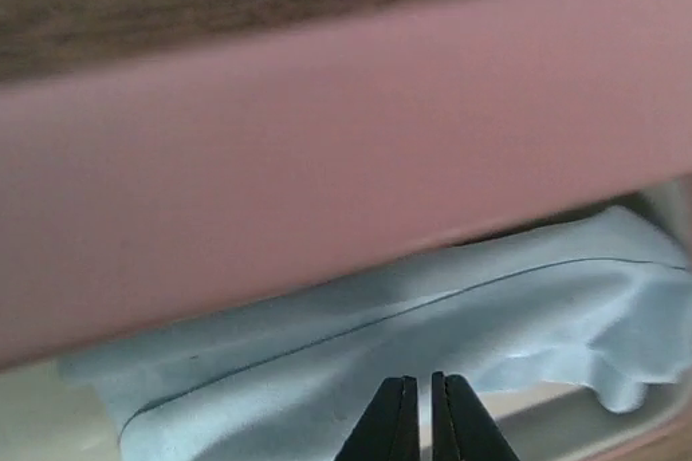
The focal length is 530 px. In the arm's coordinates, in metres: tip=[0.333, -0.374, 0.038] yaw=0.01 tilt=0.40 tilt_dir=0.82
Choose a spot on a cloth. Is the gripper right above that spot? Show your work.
Cloth: at (234, 405)
Going straight down, the gripper lands at: (403, 368)
Offset right in the image ≈ -0.035 m
Offset up in the image ≈ -0.005 m
Image right, in the arm's axes = (cos(yaw), sin(yaw)) = (cos(0.01), sin(0.01)) = (1.000, 0.010)
Image up, in the arm's axes = (-sin(yaw), cos(yaw)) = (-0.010, 1.000)
Move = offset right × image right + offset up × image up = -0.035 × (1.000, 0.010) + (-0.005) × (-0.010, 1.000) = (-0.035, -0.005) m
Goal = tip + move = (0.333, -0.374) + (-0.035, -0.005) = (0.298, -0.379) m
Distance to move = √((-0.035)² + (-0.005)²) = 0.035 m
Lined up (within 0.02 m)? 0.035 ≥ 0.02, so no
